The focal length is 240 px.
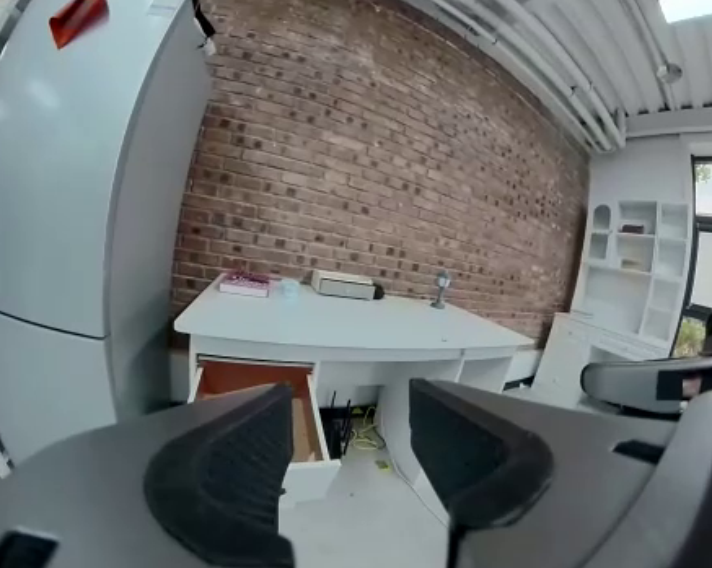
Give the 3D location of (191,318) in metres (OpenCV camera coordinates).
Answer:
(-0.365, 0.081, 0.490)

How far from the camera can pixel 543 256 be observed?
6.058 feet

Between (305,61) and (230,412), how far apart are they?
4.533 feet

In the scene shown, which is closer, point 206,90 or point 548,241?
point 206,90

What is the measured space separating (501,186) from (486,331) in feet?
3.773

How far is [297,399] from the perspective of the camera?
0.668m

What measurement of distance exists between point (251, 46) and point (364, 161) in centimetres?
78.6

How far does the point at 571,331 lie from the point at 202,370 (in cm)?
256.2

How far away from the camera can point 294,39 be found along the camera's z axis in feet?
2.755

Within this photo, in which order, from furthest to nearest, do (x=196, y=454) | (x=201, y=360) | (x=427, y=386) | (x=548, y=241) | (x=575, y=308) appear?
(x=575, y=308) > (x=548, y=241) > (x=201, y=360) > (x=427, y=386) > (x=196, y=454)

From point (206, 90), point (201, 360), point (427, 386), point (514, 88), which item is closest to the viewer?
point (427, 386)

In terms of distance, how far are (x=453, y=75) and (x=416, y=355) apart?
1.651m

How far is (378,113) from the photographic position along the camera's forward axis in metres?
1.076

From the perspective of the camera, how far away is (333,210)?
1.102 metres

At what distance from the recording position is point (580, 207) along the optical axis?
6.721 ft

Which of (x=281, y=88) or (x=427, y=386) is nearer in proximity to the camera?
(x=427, y=386)

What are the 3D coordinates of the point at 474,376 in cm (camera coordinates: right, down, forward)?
(56.1, 44.8, 107.6)

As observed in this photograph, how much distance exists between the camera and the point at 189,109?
0.606m

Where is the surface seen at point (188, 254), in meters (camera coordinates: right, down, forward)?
(-0.704, -0.114, 0.911)

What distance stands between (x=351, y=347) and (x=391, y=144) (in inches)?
41.45

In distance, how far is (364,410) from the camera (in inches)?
52.52

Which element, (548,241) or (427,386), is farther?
(548,241)

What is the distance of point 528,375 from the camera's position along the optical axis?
2.115 meters
